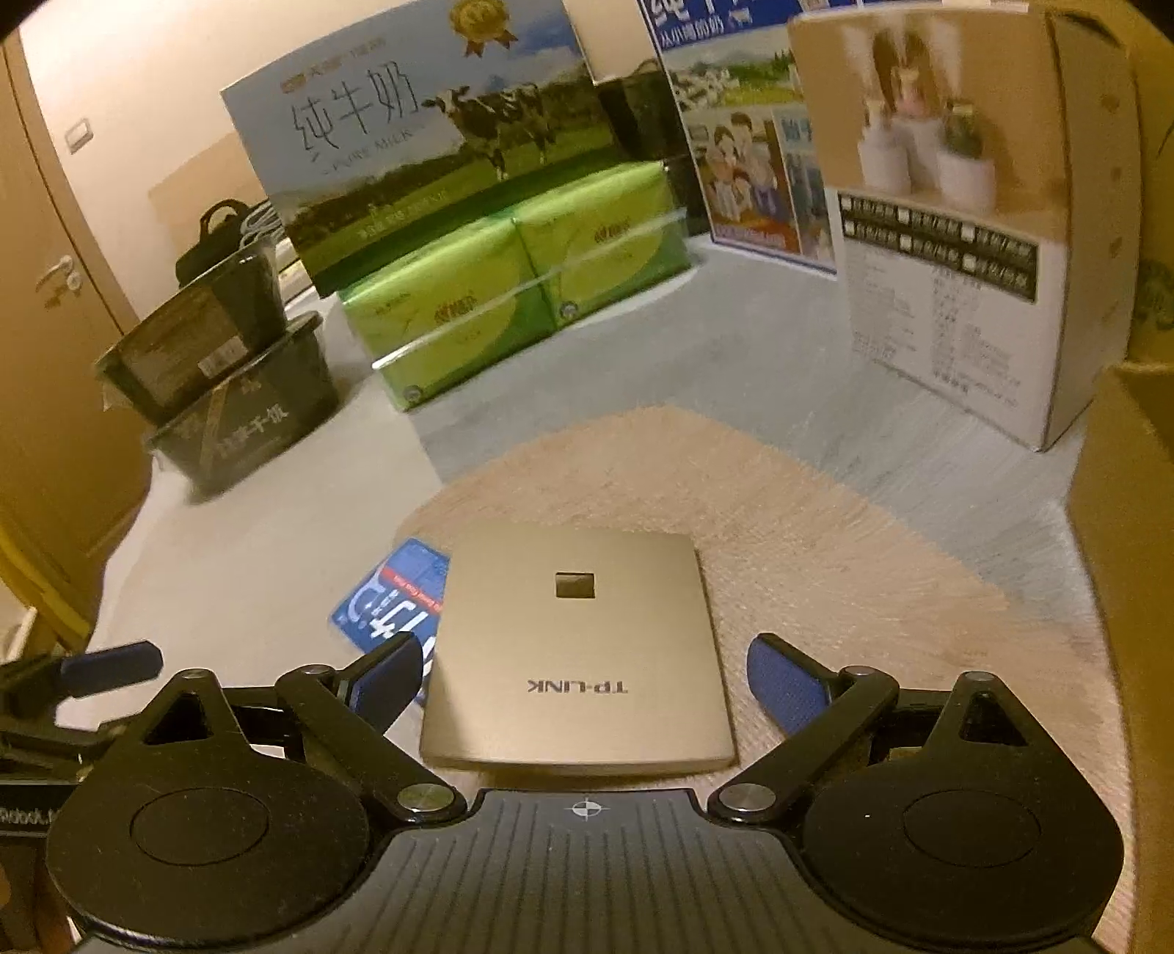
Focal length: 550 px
Quick one: is the flat gold TP-LINK box under 20 centimetres wide?
Yes.
distance the blue-labelled tissue pack at pixel (397,606) and the flat gold TP-LINK box at pixel (577,646)
Use cm.
7.0 centimetres.
